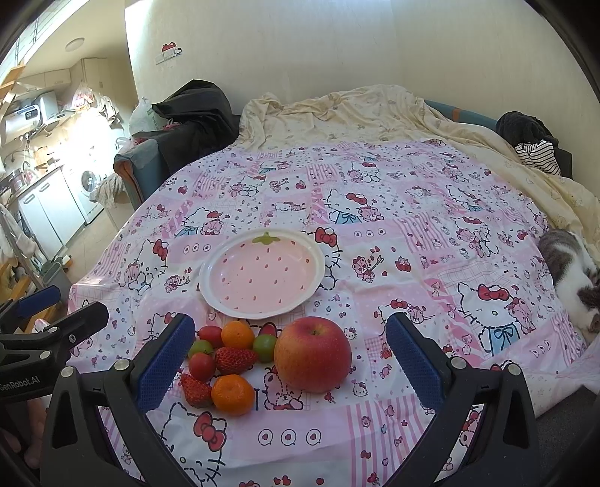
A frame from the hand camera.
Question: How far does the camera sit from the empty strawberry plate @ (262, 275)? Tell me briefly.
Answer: About 14.9 inches from the camera.

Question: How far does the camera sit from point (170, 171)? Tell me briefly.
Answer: About 26.3 inches from the camera.

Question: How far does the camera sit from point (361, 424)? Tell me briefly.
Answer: About 6.4 inches from the camera.

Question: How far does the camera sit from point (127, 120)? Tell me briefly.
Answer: About 91.3 inches from the camera.

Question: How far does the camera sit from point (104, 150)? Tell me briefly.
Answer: About 83.7 inches from the camera.

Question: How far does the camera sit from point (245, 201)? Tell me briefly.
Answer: About 21.8 inches from the camera.

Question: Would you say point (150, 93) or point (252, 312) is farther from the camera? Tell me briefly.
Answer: I'd go with point (150, 93).

